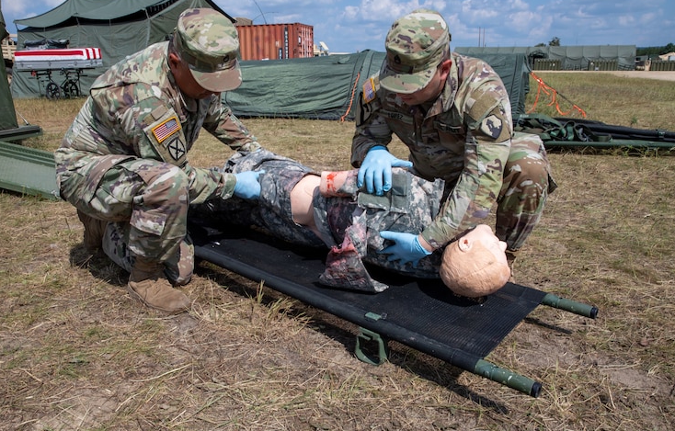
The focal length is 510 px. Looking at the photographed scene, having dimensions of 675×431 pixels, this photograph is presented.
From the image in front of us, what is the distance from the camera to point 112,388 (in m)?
2.22

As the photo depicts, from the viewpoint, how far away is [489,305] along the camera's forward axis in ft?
8.11

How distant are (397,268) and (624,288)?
1529mm

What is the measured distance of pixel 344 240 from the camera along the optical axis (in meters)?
2.61

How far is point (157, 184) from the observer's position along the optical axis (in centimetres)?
261

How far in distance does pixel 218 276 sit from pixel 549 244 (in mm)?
2422

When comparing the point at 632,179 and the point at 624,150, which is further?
the point at 624,150

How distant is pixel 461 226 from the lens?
2.44 m

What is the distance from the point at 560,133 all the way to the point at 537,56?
3229 mm

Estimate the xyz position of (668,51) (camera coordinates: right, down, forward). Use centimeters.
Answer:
(4140, -2050, 6499)

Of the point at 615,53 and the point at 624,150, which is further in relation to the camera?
the point at 615,53

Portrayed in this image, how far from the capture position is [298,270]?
2.82m

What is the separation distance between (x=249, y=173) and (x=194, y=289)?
2.56ft

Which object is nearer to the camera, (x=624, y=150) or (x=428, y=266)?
(x=428, y=266)

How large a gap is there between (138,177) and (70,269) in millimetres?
1165

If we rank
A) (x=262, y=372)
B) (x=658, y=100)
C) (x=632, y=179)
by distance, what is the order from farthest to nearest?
(x=658, y=100)
(x=632, y=179)
(x=262, y=372)

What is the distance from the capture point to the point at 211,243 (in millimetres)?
3197

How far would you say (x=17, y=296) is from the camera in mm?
3007

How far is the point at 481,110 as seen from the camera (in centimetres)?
252

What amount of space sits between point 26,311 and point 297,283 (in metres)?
1.55

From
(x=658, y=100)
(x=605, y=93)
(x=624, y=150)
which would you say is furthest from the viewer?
(x=605, y=93)

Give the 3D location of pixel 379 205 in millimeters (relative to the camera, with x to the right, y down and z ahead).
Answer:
(213, -51, 2631)

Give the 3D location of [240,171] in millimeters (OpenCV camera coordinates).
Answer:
(-614, -279, 3249)
